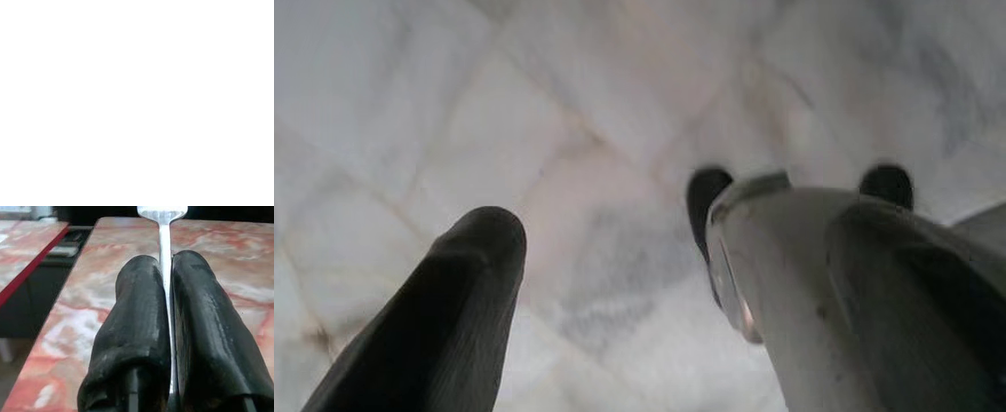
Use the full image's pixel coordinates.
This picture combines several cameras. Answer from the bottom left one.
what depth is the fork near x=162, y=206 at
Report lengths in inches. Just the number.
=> 4.6
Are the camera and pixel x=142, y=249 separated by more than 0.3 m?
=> yes
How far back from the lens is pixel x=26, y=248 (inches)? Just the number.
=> 24.0
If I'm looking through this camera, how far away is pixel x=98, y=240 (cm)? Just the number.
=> 62.2
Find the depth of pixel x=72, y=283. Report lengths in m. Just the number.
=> 0.426
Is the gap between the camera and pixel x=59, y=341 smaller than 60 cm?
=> yes
